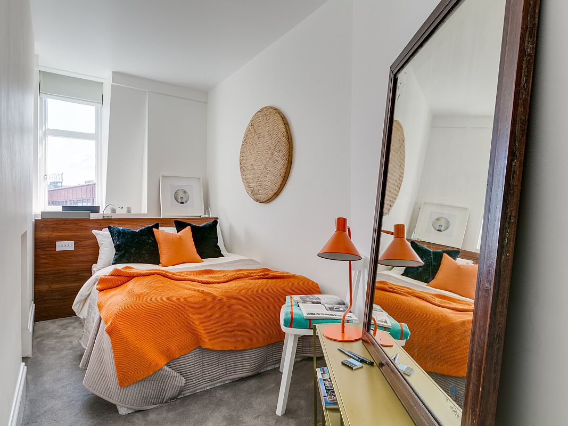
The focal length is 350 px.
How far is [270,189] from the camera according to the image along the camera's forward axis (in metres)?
3.20

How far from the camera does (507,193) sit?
65 cm

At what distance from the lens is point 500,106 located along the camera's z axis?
0.69m

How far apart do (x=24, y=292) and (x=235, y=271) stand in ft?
5.45

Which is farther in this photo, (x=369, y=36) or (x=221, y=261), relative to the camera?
(x=221, y=261)

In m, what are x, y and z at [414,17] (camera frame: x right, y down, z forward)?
(0.58, -0.87, 1.59)

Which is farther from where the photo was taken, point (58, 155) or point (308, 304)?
point (58, 155)

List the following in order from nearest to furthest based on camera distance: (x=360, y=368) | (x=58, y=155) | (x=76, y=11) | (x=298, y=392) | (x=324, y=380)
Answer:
(x=360, y=368)
(x=324, y=380)
(x=298, y=392)
(x=76, y=11)
(x=58, y=155)

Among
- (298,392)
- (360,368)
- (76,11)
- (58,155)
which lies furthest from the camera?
(58,155)

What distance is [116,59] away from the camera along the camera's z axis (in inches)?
141

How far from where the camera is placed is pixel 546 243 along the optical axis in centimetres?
65

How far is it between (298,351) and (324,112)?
173 cm

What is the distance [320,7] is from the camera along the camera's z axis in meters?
2.65

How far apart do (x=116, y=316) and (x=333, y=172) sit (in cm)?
164

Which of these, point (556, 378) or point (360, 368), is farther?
point (360, 368)

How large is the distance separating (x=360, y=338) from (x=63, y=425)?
1.54m

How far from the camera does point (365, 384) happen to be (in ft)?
3.49

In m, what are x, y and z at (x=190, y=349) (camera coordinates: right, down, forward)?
(-0.54, 0.80, 2.05)

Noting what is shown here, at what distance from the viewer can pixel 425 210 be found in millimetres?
1020

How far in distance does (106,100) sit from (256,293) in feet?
10.7

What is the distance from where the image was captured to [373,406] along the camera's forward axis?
95 centimetres

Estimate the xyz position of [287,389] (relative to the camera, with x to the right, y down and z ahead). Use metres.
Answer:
(0.02, 0.92, 1.84)

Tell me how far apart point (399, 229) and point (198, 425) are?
141cm
